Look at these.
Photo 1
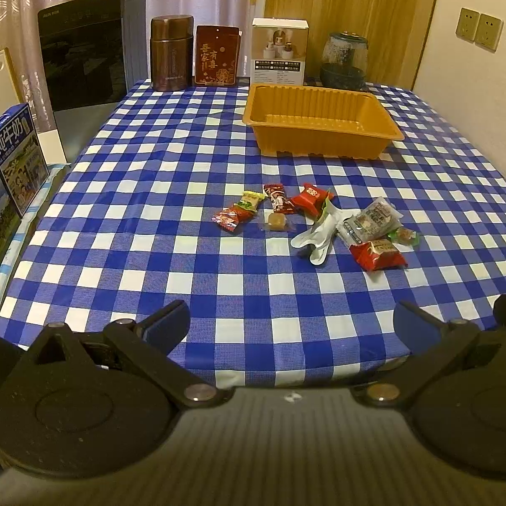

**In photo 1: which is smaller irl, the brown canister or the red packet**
red packet

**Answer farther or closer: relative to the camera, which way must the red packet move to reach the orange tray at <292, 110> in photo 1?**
farther

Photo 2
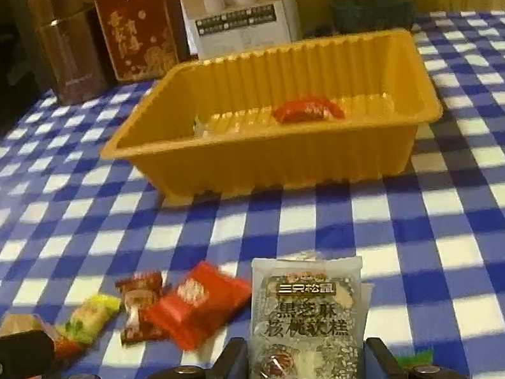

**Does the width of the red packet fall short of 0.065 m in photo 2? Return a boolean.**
true

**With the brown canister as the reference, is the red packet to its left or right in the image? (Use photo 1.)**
right

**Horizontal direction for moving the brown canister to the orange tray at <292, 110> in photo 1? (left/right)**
right

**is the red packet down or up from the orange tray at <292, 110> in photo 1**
down

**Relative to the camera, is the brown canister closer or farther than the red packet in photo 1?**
farther

